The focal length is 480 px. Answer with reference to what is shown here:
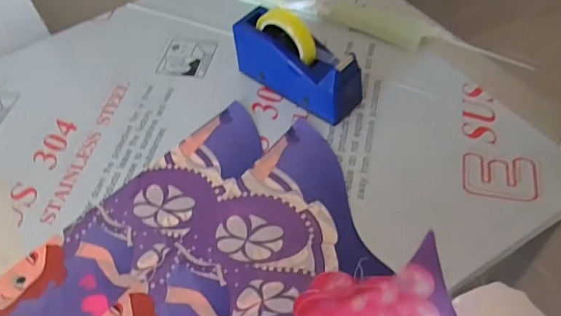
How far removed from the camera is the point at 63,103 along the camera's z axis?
2.678 ft

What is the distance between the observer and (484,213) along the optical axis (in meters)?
0.626

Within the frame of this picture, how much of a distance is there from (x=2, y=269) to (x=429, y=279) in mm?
545

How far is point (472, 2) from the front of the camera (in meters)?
1.508

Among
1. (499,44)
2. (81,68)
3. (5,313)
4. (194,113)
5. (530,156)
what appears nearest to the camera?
(5,313)

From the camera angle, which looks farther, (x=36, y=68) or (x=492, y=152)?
(x=36, y=68)

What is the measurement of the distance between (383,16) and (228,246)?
0.520 meters

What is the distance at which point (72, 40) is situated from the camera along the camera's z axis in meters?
0.926

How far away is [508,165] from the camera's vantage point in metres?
0.661

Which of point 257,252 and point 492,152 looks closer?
point 257,252

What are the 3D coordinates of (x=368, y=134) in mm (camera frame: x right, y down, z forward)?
(130, -34, 715)

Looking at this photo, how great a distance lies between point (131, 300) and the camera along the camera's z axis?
585 mm

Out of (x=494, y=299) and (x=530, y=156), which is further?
(x=530, y=156)

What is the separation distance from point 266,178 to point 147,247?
0.186 meters

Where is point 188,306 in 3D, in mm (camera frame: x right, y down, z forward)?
(-110, 178, 569)

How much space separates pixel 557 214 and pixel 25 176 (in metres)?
0.742

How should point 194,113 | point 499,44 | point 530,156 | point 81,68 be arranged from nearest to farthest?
1. point 530,156
2. point 194,113
3. point 81,68
4. point 499,44

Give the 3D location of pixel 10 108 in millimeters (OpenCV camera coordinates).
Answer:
(-463, -84, 825)

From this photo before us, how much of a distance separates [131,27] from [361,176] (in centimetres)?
54.5

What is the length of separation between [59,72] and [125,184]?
0.985 feet

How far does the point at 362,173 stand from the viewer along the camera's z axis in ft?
2.199

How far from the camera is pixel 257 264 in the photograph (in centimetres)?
59.8

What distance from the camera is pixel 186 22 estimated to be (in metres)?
0.934
